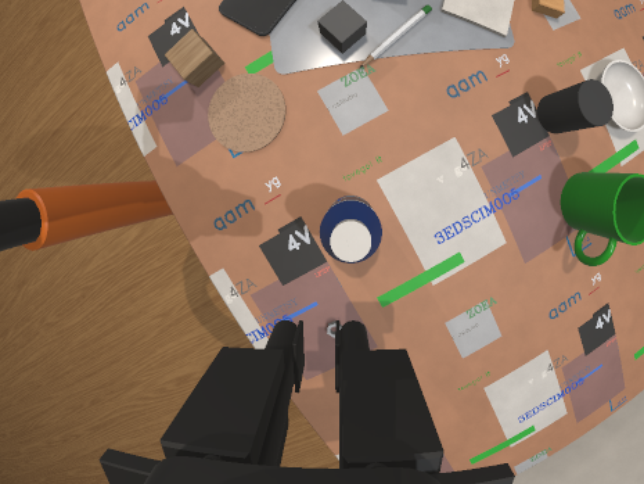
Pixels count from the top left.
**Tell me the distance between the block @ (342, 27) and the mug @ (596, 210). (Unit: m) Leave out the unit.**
0.322

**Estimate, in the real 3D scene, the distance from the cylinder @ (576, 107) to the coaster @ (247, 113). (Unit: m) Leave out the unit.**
0.346

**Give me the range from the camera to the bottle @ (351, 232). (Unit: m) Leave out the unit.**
0.264

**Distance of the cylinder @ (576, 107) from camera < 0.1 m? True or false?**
False

